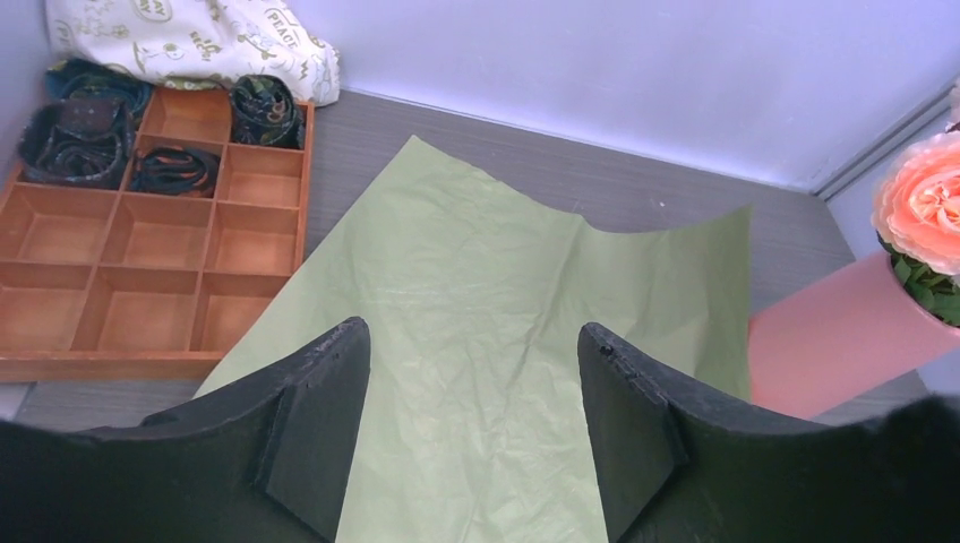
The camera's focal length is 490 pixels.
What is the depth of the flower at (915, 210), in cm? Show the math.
Real size: about 6.6 cm
Opposite edges: (915, 144), (915, 258)
Apparent size = 258 - 144 = 114 px
Depth = focal length * real size / apparent size = 490 * 6.6 / 114 = 28.4 cm
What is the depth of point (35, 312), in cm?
43.1
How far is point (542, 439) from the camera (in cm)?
50.9
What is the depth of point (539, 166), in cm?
74.5
